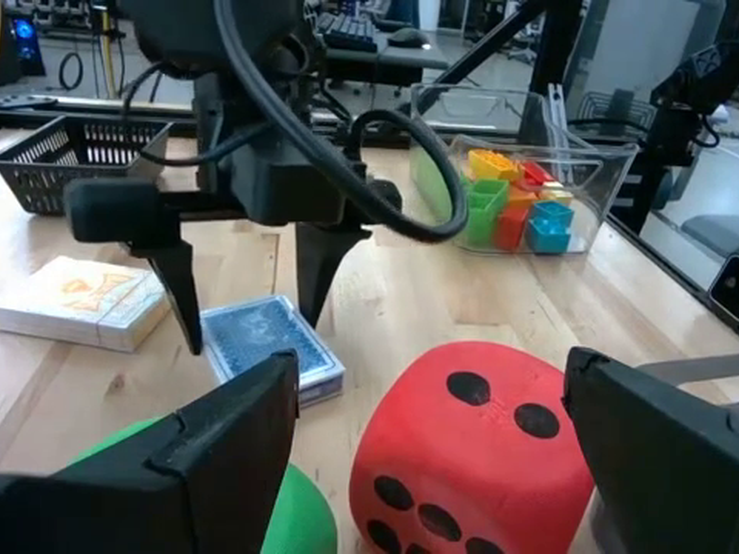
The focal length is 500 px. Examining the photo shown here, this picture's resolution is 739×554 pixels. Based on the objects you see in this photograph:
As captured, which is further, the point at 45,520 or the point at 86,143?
the point at 86,143

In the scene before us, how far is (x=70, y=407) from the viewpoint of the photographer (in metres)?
0.274

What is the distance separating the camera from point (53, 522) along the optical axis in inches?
1.54

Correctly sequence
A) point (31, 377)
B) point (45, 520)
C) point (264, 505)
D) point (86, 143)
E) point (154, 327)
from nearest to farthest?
1. point (45, 520)
2. point (264, 505)
3. point (31, 377)
4. point (154, 327)
5. point (86, 143)

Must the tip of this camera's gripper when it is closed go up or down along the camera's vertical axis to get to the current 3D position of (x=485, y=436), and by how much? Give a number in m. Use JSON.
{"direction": "down", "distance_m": 0.035}

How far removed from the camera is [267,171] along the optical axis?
0.218m

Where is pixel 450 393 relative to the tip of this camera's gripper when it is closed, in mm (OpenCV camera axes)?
(16, 24, 79)

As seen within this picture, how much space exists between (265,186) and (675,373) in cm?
20.2

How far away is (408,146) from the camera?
2.378 ft

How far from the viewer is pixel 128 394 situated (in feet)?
0.933

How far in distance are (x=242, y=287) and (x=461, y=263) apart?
190 millimetres

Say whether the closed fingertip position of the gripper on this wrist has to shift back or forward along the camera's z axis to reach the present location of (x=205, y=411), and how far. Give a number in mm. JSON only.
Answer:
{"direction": "back", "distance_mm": 33}

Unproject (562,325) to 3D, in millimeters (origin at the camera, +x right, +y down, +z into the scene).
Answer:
(148, 37, 375)

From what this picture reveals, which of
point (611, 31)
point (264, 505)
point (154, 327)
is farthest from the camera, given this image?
point (611, 31)

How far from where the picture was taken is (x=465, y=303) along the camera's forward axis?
15.37 inches

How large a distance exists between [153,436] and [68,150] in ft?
1.927

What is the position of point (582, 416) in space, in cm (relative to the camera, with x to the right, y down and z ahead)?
(4.2, 2.8, 9.6)

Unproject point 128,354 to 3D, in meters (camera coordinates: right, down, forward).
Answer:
(-0.148, 0.048, 0.312)

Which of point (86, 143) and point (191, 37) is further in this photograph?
point (86, 143)

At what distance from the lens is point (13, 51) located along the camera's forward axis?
169.69 inches

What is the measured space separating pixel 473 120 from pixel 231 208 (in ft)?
1.658

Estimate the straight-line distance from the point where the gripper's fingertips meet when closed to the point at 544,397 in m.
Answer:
0.100

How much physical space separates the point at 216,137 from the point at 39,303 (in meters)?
0.164

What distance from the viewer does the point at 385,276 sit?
41.9 cm

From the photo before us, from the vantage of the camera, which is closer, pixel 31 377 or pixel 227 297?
pixel 31 377

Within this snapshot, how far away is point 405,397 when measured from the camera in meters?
0.186

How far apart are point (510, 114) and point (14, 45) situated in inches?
201.50
